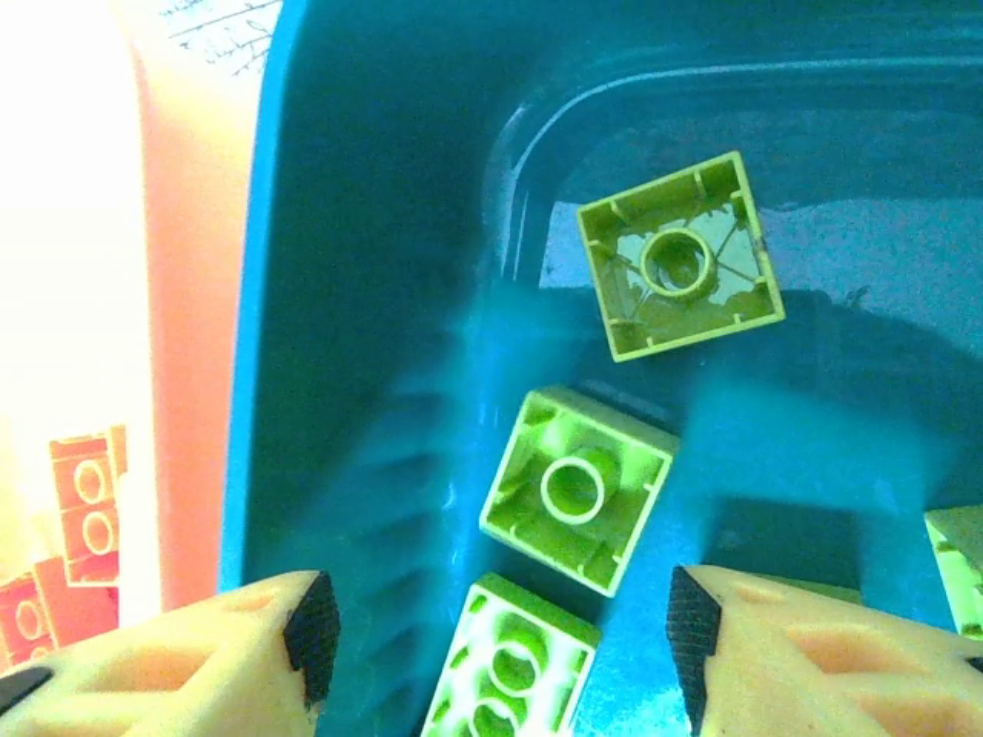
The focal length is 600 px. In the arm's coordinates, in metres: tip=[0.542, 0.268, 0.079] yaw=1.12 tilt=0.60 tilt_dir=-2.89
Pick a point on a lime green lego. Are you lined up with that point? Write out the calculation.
Lime green lego: at (681, 264)
Where the gripper would land, going straight down: (566, 541)
Error right in the picture ≈ 0.024 m
Error up in the picture ≈ 0.055 m
Picture right, in the arm's axes = (cos(yaw), sin(yaw)) = (cos(1.12), sin(1.12)) = (0.436, 0.900)
Picture up, in the arm's axes = (-sin(yaw), cos(yaw)) = (-0.900, 0.436)
Move = error right × picture right + error up × picture up = 0.024 × (0.436, 0.900) + 0.055 × (-0.900, 0.436) = (-0.039, 0.046) m
Goal = tip + move = (0.542, 0.268) + (-0.039, 0.046) = (0.503, 0.314) m
Distance to move = √((-0.039)² + 0.046²) = 0.060 m
Lined up (within 0.02 m)? 0.060 ≥ 0.02, so no
